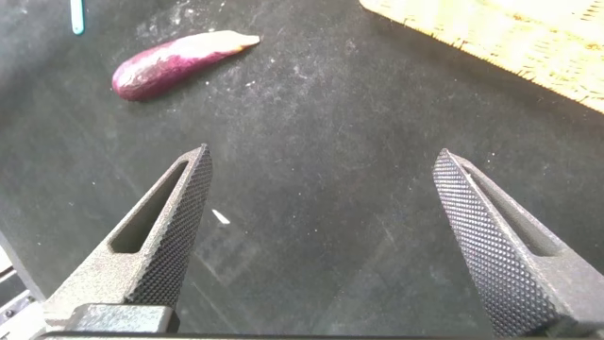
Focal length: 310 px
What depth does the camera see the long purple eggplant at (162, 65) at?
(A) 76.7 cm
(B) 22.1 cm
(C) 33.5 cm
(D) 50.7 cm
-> (C) 33.5 cm
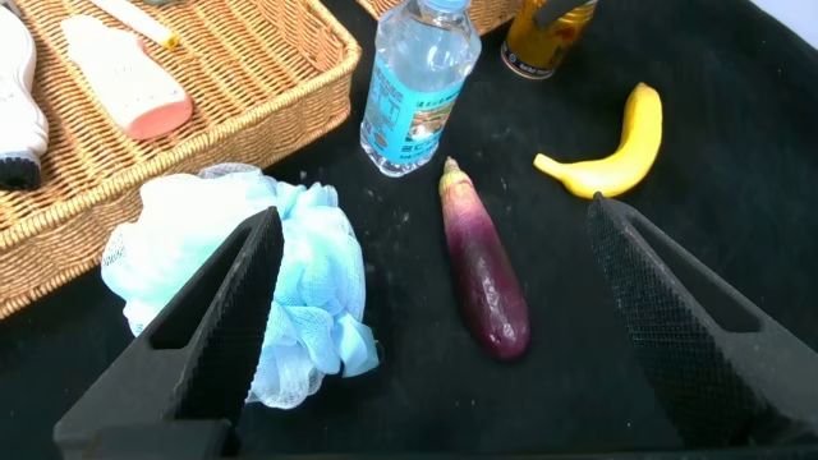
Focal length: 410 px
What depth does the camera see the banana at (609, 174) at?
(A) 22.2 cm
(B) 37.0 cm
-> (B) 37.0 cm
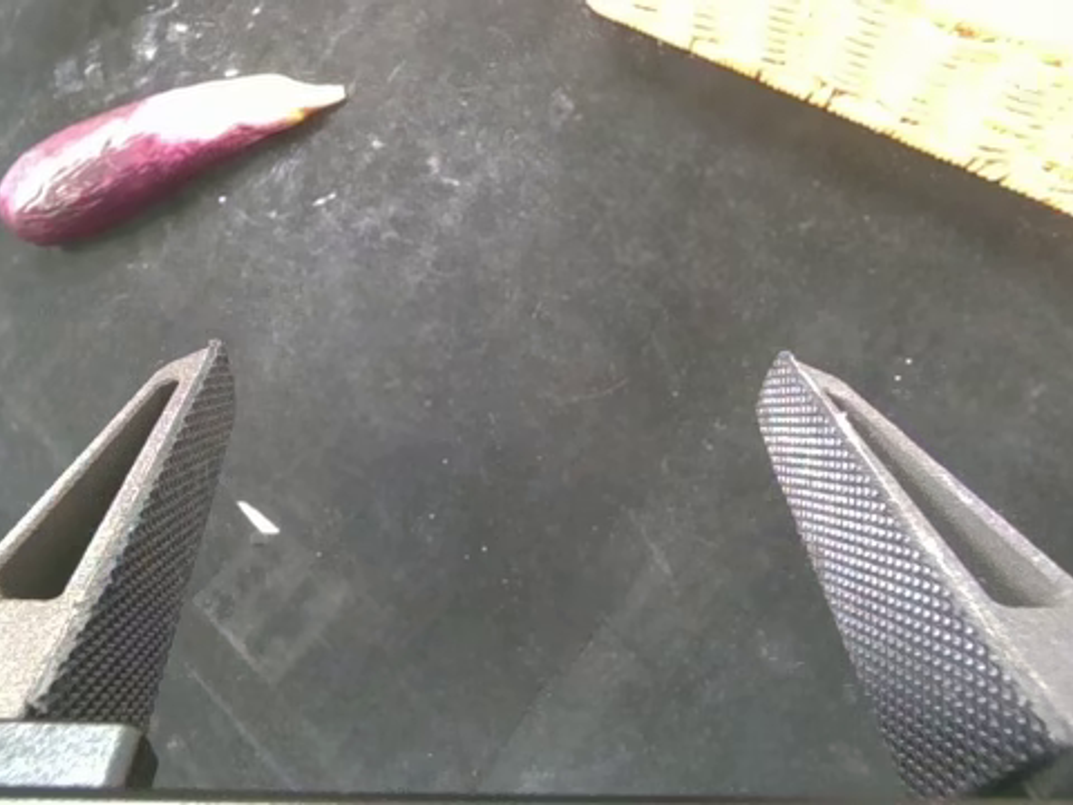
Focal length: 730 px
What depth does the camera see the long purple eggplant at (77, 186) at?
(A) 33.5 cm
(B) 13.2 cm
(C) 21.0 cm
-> (A) 33.5 cm
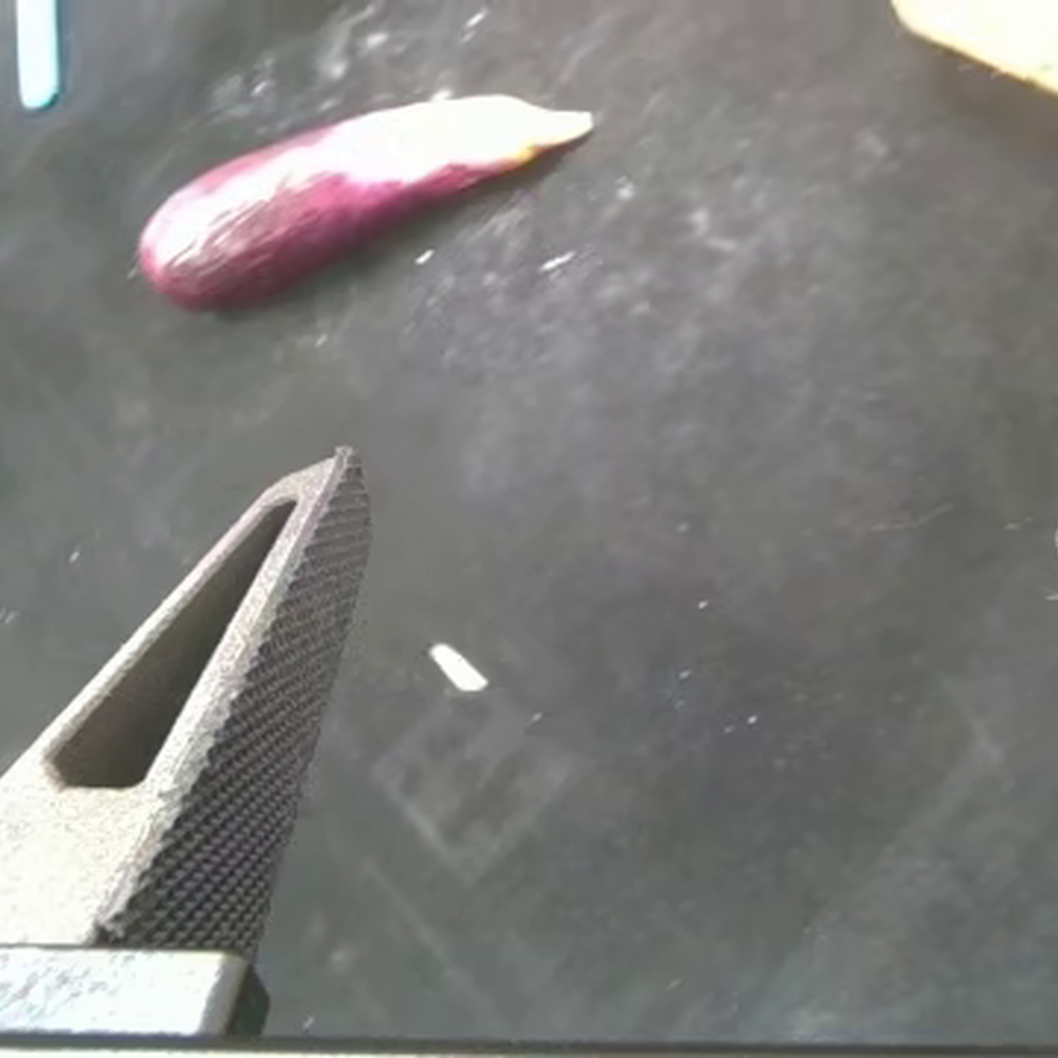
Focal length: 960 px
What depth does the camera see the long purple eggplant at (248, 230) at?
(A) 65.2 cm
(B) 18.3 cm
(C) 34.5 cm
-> (C) 34.5 cm
